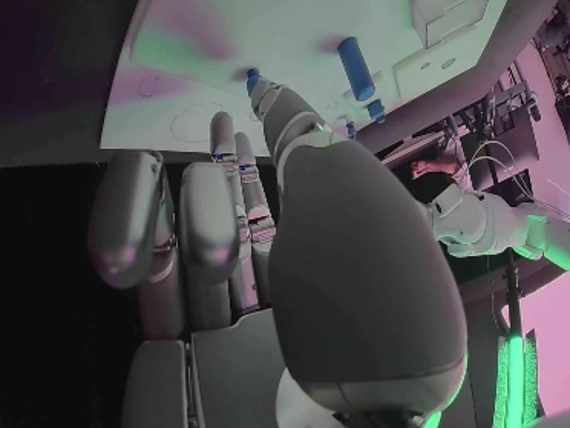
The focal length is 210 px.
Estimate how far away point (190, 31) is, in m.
0.096
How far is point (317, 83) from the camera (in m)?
0.200
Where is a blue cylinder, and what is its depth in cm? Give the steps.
Pixel: (362, 85)
Endpoints: (346, 40), (366, 98)
Span in pixels = sqrt((366 - 346)^2 + (98 - 40)^2) = 61 px
Physical span ≈ 4.0 cm
Distance = focal length * physical span / span in pixels = 210 * 4.0 / 61 = 13.8 cm
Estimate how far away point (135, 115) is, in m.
0.139
